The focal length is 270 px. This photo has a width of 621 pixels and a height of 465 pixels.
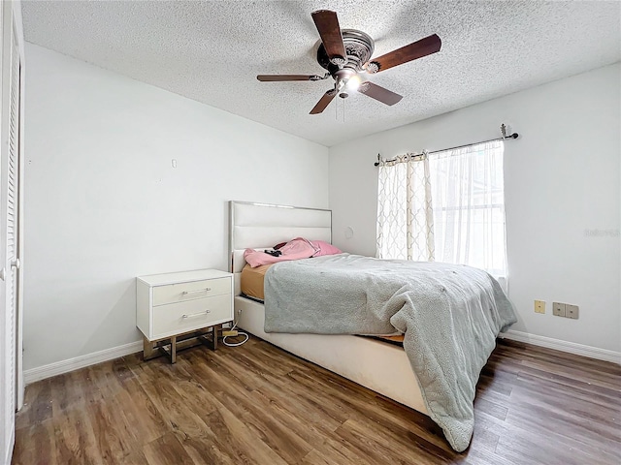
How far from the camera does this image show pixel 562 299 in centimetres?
238

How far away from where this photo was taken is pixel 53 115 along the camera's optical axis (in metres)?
2.00

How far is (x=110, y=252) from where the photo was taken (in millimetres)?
2229

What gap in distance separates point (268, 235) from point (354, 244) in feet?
4.25

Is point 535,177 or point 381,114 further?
point 381,114

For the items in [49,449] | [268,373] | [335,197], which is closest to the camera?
[49,449]

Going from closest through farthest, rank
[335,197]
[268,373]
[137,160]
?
[268,373] < [137,160] < [335,197]

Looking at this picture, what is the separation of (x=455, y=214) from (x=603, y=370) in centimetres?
165

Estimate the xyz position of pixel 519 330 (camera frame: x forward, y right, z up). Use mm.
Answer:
(2584, 1976, -931)

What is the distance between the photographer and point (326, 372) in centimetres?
203

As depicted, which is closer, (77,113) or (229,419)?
(229,419)

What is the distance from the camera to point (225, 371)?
204 centimetres

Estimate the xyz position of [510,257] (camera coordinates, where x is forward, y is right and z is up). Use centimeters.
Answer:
(265, 194, -24)

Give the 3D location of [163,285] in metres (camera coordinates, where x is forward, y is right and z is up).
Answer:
(2.09, -1.13, -0.40)

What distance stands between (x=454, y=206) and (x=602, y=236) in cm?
114

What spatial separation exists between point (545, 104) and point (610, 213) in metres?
1.08

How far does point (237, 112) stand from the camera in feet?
10.0

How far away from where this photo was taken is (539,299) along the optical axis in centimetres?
249

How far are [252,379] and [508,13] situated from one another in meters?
2.89

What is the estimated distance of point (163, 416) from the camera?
5.07ft

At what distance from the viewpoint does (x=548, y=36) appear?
1852 mm

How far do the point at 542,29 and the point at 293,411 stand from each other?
2.88 meters
